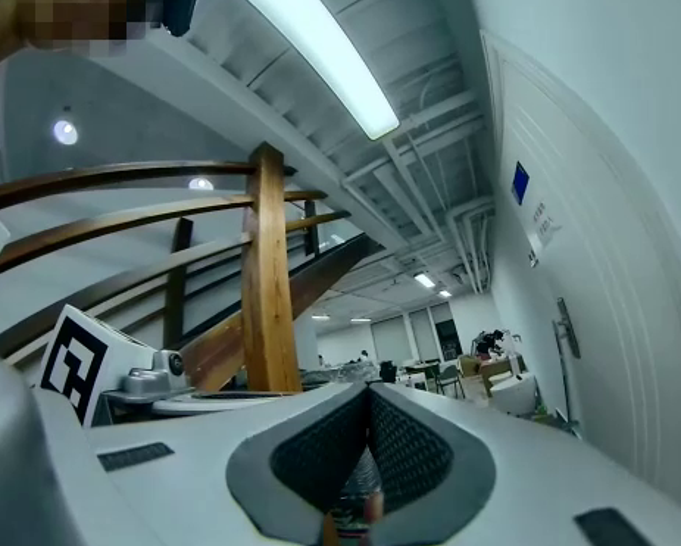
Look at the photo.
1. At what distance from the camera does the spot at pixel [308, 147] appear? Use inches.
Estimated at 57.6 inches.
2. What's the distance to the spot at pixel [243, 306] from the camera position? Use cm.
About 93.6 centimeters.
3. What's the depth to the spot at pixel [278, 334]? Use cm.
It's 87.2 centimeters away.
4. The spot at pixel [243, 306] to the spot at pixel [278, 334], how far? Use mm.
About 208 millimeters.
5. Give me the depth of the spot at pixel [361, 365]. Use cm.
Roughly 152.0 centimeters.
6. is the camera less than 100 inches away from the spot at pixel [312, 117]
yes
